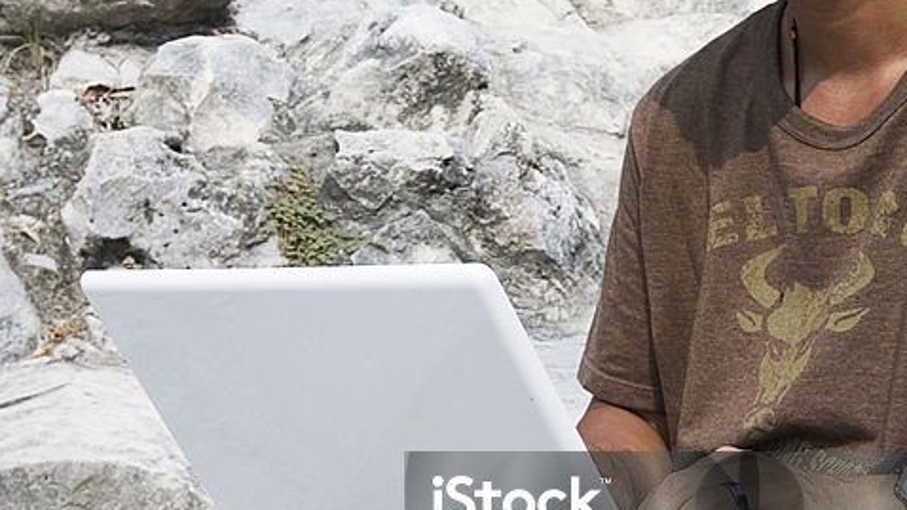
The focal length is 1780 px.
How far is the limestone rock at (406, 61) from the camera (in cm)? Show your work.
Endpoints: (329, 76), (489, 76)
Physical span ≈ 38.6 cm
Span in pixels = 489 - 329 = 160 px
Depth = focal length · physical span / span in pixels = 1780 · 38.6 / 160 = 429.4 cm
